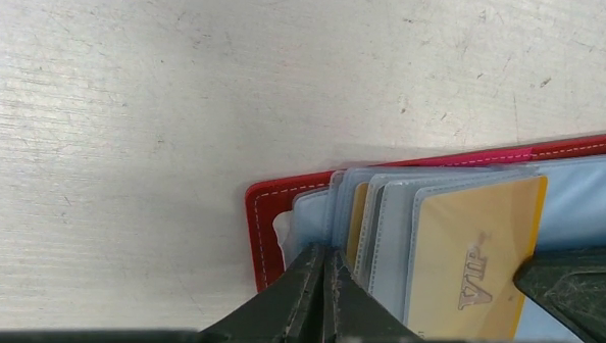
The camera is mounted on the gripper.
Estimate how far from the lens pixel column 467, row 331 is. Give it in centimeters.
Roughly 16.8 centimeters from the viewpoint.

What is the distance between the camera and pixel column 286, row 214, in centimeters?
Somewhere near 14.4 centimeters.

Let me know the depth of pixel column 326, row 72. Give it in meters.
Close to 0.129 meters.

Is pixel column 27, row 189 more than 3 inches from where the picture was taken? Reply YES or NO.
YES

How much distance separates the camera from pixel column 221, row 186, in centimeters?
About 13.7 centimeters from the camera.

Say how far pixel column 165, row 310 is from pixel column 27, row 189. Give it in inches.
Approximately 2.3 inches.

